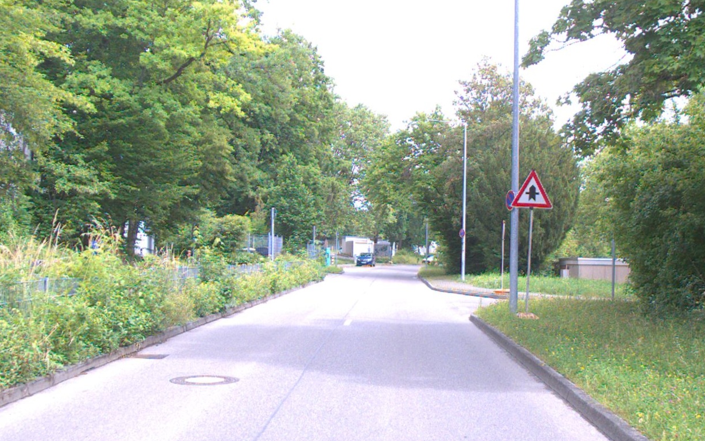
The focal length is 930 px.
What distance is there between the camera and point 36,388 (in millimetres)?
9631

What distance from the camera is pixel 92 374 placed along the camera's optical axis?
11061mm

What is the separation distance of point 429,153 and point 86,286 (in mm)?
50777

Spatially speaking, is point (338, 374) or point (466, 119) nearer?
point (338, 374)

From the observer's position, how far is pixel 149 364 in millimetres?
11958

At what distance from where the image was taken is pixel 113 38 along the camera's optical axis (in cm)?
3461

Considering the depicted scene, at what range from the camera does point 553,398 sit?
9.75 metres

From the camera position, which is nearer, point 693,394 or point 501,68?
point 693,394

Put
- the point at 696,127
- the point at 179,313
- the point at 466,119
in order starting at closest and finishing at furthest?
the point at 179,313 < the point at 696,127 < the point at 466,119

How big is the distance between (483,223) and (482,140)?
5.37 m

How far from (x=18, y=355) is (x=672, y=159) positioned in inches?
563

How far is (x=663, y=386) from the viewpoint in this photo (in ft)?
28.8

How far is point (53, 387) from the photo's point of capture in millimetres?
10020

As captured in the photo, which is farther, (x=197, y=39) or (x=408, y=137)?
(x=408, y=137)

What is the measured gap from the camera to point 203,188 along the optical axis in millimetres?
43487

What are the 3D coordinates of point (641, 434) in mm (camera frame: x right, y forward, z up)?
(2258, 7099, -1595)

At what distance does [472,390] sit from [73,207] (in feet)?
82.4

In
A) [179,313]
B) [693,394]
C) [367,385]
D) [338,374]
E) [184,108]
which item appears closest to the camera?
[693,394]

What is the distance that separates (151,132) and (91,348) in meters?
27.5

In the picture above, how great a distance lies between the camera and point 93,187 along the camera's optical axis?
32.6 m

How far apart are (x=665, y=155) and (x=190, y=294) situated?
1007 centimetres

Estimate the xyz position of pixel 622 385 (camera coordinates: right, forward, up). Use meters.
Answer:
(2.59, 8.74, -1.51)

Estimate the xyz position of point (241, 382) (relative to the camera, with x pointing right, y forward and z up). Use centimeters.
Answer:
(-125, 1045, -174)
